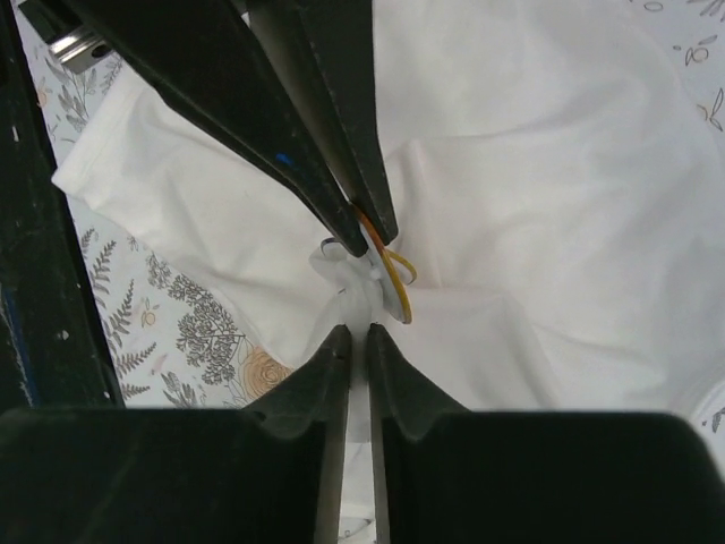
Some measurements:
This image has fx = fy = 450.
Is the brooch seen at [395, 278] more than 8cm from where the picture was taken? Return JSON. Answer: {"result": true}
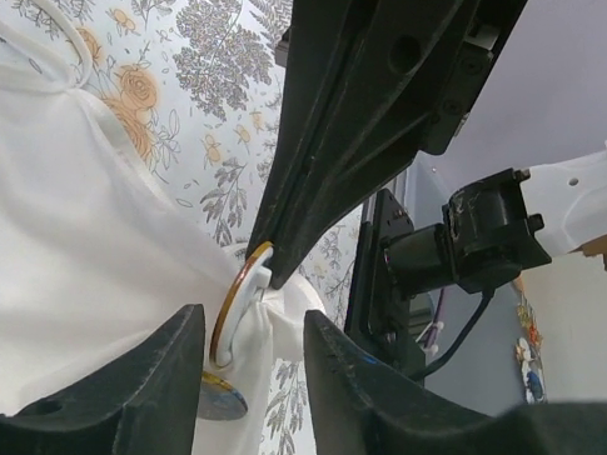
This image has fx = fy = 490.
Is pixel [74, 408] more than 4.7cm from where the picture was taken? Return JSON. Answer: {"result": true}
